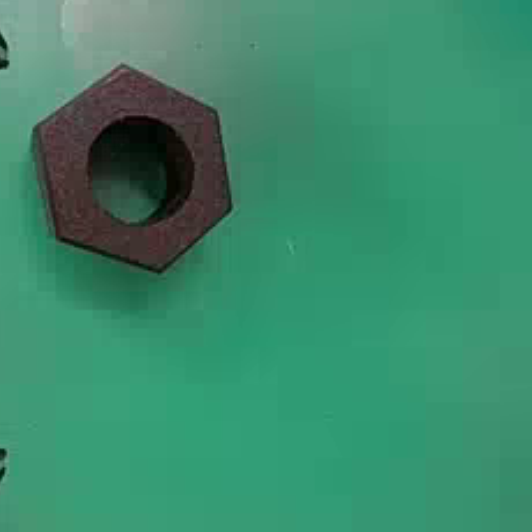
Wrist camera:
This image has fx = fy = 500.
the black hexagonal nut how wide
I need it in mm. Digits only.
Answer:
97
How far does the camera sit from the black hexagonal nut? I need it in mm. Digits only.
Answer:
248
